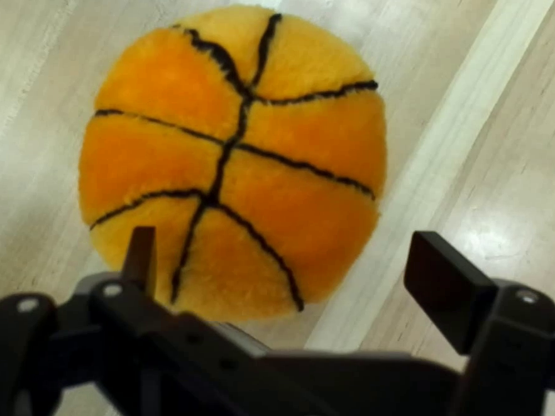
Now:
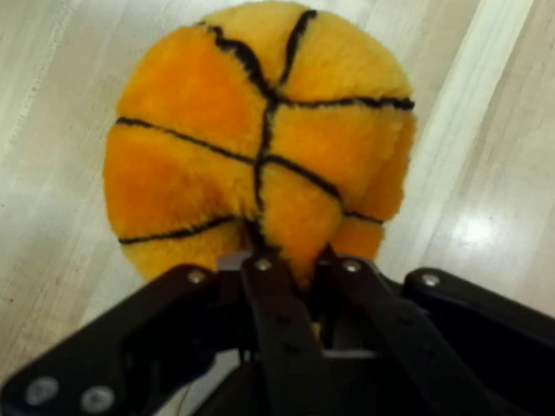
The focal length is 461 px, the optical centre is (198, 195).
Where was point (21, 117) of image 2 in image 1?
[10, 117]
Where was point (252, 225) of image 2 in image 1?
moved
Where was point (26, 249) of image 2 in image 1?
[5, 247]
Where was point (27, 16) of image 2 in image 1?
[23, 16]
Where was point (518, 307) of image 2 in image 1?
on the gripper
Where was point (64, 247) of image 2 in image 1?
[42, 248]
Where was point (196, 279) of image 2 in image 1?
on the gripper
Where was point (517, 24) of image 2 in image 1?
[517, 63]
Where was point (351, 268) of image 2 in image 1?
on the gripper
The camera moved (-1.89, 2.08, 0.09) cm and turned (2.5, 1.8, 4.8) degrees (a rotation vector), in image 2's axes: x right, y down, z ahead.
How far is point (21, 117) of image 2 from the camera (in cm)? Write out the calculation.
Same point in image 1: (10, 117)
Lens distortion: small
With the camera's turn undone = (10, 117) rotated by (-2.5, -1.8, -4.8) degrees = (-11, 153)
Shift in y = 153 - 117 = 36 px
Pixels from centre = 153 - 195 = -42 px
Depth = (focal length * move down - pixels from centre * move ahead) / shift = (461 * 2.08 - (-42) * 0.09) / 36 = (958.88 - (-3.78)) / 36 = 962.66 / 36 = 26.7 cm
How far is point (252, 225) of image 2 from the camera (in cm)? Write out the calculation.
Same point in image 1: it moved, so can't triangulate
Depth by eye ≈ 14.5 cm
